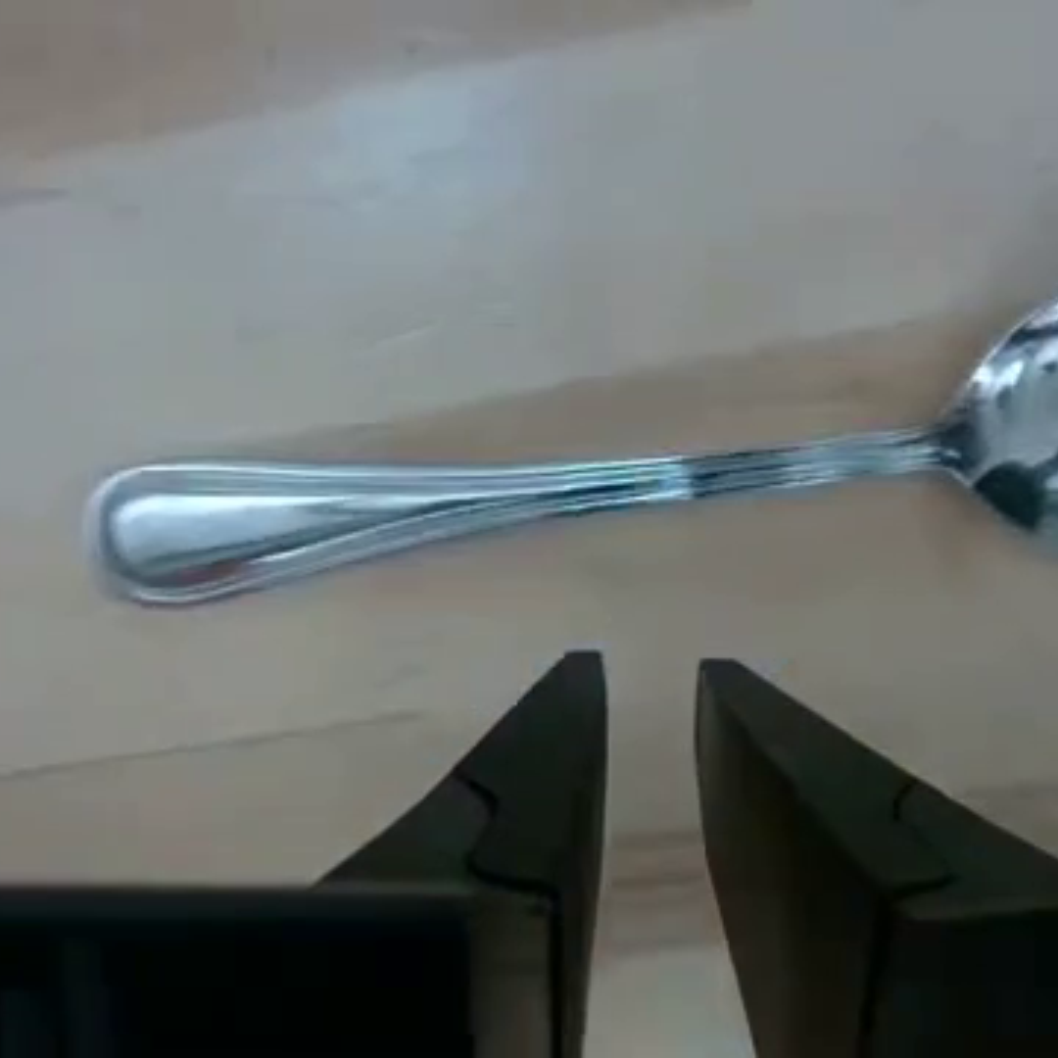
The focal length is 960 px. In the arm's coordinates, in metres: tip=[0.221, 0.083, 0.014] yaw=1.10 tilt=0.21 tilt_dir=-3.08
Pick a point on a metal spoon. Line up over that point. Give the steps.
Metal spoon: at (803, 468)
Going straight down, the gripper lands at: (657, 628)
Offset right in the image ≈ 0.020 m
Offset up in the image ≈ 0.023 m
Image right, in the arm's axes = (cos(yaw), sin(yaw)) = (cos(1.10), sin(1.10)) = (0.454, 0.891)
Image up, in the arm's axes = (-sin(yaw), cos(yaw)) = (-0.891, 0.454)
Move = offset right × image right + offset up × image up = 0.020 × (0.454, 0.891) + 0.023 × (-0.891, 0.454) = (-0.011, 0.028) m
Goal = tip + move = (0.221, 0.083) + (-0.011, 0.028) = (0.210, 0.111) m
Distance to move = √((-0.011)² + 0.028²) = 0.030 m
Lined up already (within 0.02 m)? 0.030 ≥ 0.02, so no
